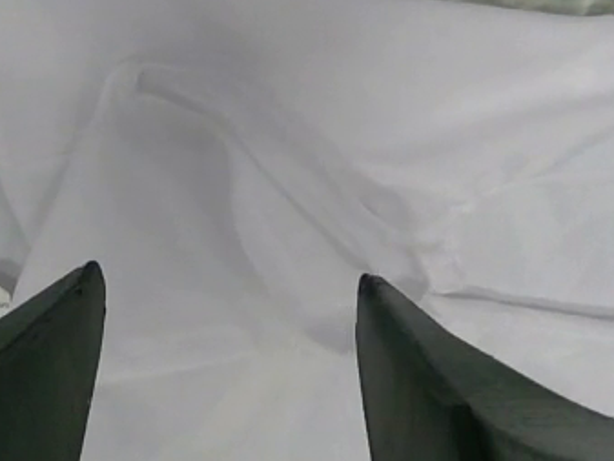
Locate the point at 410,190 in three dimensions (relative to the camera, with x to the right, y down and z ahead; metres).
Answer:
(0.043, -0.017, 0.305)

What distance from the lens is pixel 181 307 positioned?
289 mm

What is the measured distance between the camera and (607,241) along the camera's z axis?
36.3 centimetres

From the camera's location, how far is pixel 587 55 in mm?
302

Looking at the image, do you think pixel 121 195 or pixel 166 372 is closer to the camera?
pixel 121 195

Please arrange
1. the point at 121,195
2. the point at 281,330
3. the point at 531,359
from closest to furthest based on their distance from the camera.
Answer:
the point at 121,195
the point at 281,330
the point at 531,359

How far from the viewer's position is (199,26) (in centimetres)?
24.6

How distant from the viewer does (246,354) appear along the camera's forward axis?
0.311 meters

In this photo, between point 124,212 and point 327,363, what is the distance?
0.121m

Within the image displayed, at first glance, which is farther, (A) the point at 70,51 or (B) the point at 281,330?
(B) the point at 281,330

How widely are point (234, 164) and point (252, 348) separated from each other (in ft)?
0.281

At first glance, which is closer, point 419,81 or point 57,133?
point 57,133

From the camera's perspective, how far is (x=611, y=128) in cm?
32.5

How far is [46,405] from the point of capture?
0.109 meters

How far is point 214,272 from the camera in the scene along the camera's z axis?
28.8 centimetres

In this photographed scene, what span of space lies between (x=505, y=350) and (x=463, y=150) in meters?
0.117

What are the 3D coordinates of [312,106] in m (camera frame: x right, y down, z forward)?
(0.002, -0.048, 0.274)

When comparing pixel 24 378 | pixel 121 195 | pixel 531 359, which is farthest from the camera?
pixel 531 359

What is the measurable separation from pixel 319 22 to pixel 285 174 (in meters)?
0.059

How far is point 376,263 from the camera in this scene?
1.029 ft

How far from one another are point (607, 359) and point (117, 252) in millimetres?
274

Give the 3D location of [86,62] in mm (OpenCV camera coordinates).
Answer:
(-75, -57, 237)

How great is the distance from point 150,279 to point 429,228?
0.122 meters
